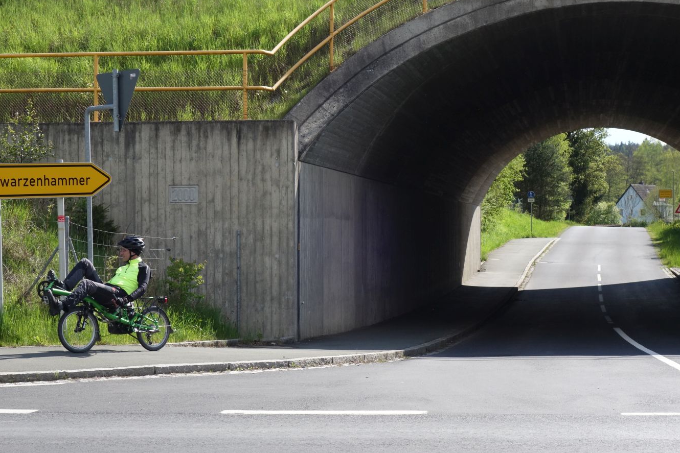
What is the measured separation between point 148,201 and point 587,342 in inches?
334

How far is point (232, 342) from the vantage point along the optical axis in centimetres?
1478

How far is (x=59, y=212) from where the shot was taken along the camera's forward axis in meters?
13.4

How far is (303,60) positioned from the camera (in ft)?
53.2

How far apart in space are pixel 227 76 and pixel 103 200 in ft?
10.3

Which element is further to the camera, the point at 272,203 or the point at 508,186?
the point at 508,186

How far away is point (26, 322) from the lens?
13475mm

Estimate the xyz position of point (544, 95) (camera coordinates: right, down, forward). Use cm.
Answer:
(529, -340, 2337)

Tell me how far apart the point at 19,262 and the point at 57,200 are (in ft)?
3.85

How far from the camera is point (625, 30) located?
1757cm

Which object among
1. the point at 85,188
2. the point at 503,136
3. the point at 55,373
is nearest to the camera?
the point at 55,373

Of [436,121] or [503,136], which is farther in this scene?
[503,136]

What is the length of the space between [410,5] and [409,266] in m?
8.32

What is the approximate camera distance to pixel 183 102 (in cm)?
1649

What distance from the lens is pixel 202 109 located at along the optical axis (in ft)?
54.0

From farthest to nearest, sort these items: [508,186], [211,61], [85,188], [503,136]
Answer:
[508,186] → [503,136] → [211,61] → [85,188]

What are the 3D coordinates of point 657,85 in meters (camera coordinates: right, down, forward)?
(7.73, -3.44, 22.01)

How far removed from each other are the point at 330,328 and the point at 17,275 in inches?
219

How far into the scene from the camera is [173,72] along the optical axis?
16.6 metres

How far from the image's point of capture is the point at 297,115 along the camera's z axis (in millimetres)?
15649

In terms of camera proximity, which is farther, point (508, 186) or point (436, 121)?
point (508, 186)

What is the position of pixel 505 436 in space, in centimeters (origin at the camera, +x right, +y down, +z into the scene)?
(133, 170, 723)

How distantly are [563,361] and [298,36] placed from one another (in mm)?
8495
